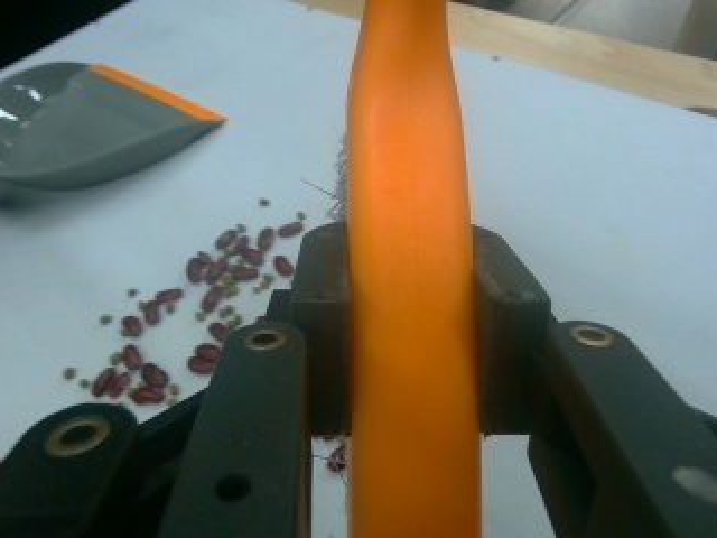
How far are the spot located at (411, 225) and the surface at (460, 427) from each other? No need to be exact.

33mm

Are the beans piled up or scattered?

Scattered

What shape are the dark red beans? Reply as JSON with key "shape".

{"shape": "oval"}

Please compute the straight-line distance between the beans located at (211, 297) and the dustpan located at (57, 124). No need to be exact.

244mm

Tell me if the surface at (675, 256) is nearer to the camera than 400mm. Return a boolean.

true

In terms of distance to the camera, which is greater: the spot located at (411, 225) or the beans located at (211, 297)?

the beans

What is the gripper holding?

The gripper is holding an orange handle, apparently of a brush.

